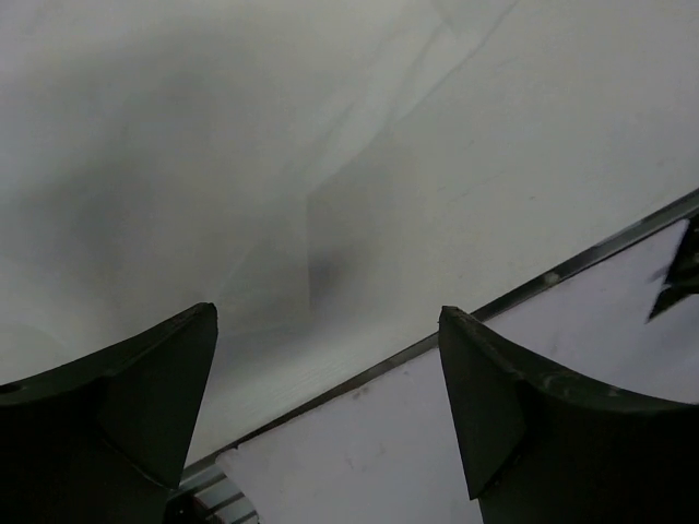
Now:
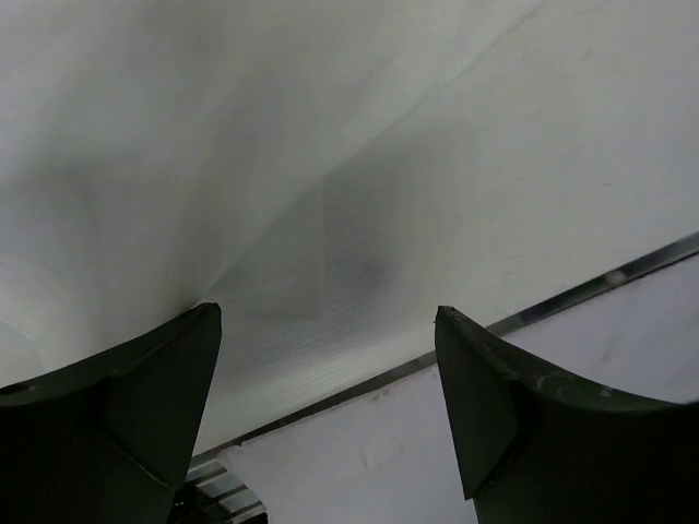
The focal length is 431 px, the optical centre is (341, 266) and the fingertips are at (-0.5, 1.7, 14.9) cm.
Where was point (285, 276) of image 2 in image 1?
[274, 282]
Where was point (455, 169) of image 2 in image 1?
[409, 189]
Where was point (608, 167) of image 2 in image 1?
[532, 183]
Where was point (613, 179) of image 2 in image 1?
[537, 193]
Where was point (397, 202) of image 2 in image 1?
[364, 218]
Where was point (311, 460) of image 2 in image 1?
[301, 461]
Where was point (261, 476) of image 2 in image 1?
[256, 480]
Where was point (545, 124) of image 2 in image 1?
[477, 151]
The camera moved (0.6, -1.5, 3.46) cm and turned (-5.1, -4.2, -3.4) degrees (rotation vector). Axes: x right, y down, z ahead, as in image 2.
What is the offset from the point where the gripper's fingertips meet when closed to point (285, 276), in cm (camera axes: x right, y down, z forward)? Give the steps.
Same point in image 1: (274, 282)
Lens distortion: small
Corrected for the turn = (274, 282) rotated by (5.1, 4.2, 3.4) degrees = (306, 241)
Disparity in y = 241 - 276 = -35 px
Pixels from centre = 241 - 266 = -25 px
Depth = (focal length × move down - pixels from centre × move ahead) / disparity = (431 × (-1.5) - (-25) × 3.46) / (-35) = (-646.5 - (-86.5)) / (-35) = -560 / (-35) = 16.0 cm
Right of the camera = (x - centre x) × depth / focal length = (285 - 341) × 16.0 / 431 = -2.1 cm
Down from the camera = (y - centre y) × depth / focal length = (276 - 266) × 16.0 / 431 = 0.4 cm
Offset = (right, down, depth) - fingertips = (-2.1, 0.4, 16.0) - (-0.5, 1.7, 14.9) = (-1.6, -1.3, 1.1) cm
Between the fingers? no
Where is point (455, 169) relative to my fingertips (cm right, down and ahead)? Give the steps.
Same point in image 1: (409, 189)
Lens distortion: small
Corrected for the turn = (409, 189) rotated by (5.1, 4.2, 3.4) degrees = (449, 153)
Disparity in y = 153 - 169 = -16 px
Pixels from centre = 153 - 266 = -113 px
Depth = (focal length × move down - pixels from centre × move ahead) / disparity = (431 × (-1.5) - (-113) × 3.46) / (-16) = (-646.5 - (-390.98)) / (-16) = -255.52 / (-16) = 16.0 cm
Right of the camera = (x - centre x) × depth / focal length = (455 - 341) × 16.0 / 431 = 4.2 cm
Down from the camera = (y - centre y) × depth / focal length = (169 - 266) × 16.0 / 431 = -3.6 cm
Offset = (right, down, depth) - fingertips = (4.2, -3.6, 16.0) - (-0.5, 1.7, 14.9) = (4.7, -5.3, 1.1) cm
Between the fingers? no
